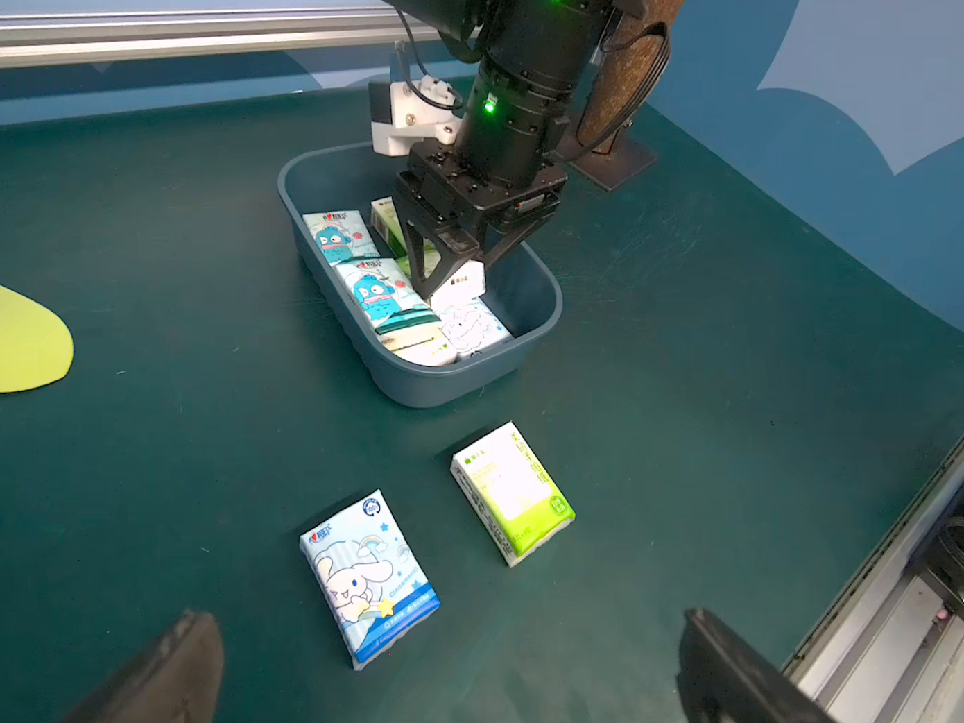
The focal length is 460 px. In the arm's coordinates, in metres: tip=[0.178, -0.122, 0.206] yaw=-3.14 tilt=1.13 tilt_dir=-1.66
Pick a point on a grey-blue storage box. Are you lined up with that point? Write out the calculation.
Grey-blue storage box: pixel (340, 177)
Spot straight below the gripper: (383, 689)
Gap right in the image: about -0.071 m
Gap up in the image: about 0.357 m
Image right, in the arm's axes = (cos(yaw), sin(yaw)) = (cos(-3.14), sin(-3.14)) = (-1.000, -0.002)
Image up, in the arm's axes = (-sin(yaw), cos(yaw)) = (0.002, -1.000)
Move = gap right * image right + gap up * image up = -0.071 * (-1.000, -0.002) + 0.357 * (0.002, -1.000) = (0.072, -0.357) m
New position = tip + move = (0.178, -0.122) + (0.072, -0.357) = (0.250, -0.479) m
Length of the move = sqrt(0.072^2 + (-0.357)^2) = 0.364 m
Lined up (within 0.02 m)? 0.364 >= 0.02, so no
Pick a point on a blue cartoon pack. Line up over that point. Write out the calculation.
Blue cartoon pack: pixel (382, 597)
Spot straight below the gripper: (383, 689)
Gap right in the image: about -0.005 m
Gap up in the image: about 0.037 m
Image right, in the arm's axes = (cos(yaw), sin(yaw)) = (cos(-3.14), sin(-3.14)) = (-1.000, -0.002)
Image up, in the arm's axes = (-sin(yaw), cos(yaw)) = (0.002, -1.000)
Move = gap right * image right + gap up * image up = -0.005 * (-1.000, -0.002) + 0.037 * (0.002, -1.000) = (0.005, -0.037) m
New position = tip + move = (0.178, -0.122) + (0.005, -0.037) = (0.183, -0.159) m
Length of the move = sqrt(0.005^2 + (-0.037)^2) = 0.037 m
Already lined up (within 0.02 m)? 0.037 >= 0.02, so no
